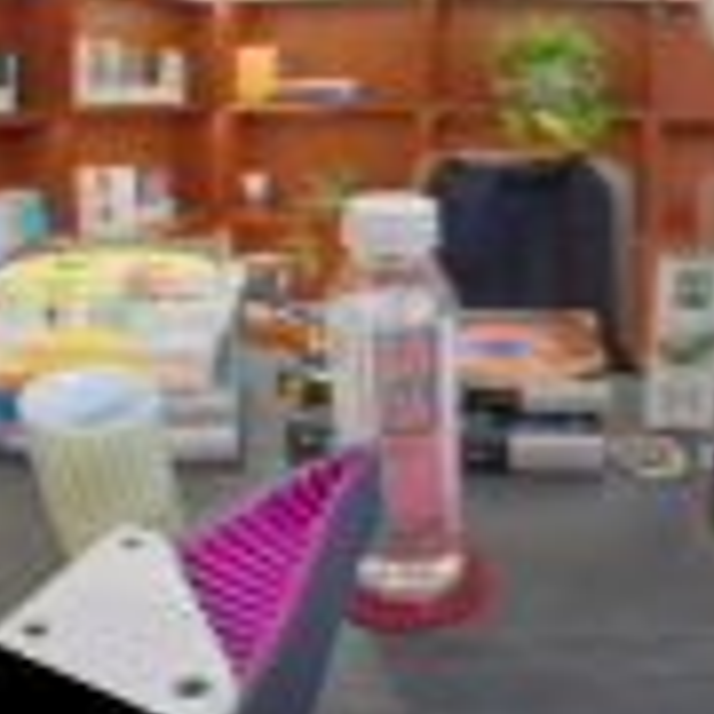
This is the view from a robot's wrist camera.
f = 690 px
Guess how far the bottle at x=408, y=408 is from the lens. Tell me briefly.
Roughly 0.280 meters.
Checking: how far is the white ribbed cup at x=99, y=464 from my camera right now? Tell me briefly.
The white ribbed cup at x=99, y=464 sits about 0.314 meters away.
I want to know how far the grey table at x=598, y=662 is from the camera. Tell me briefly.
I'd say 0.274 meters.
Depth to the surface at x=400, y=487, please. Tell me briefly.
I'd say 0.294 meters.
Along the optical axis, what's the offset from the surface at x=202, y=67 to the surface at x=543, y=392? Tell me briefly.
That's about -2.111 meters.
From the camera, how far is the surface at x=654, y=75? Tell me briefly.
The depth is 1.943 meters.
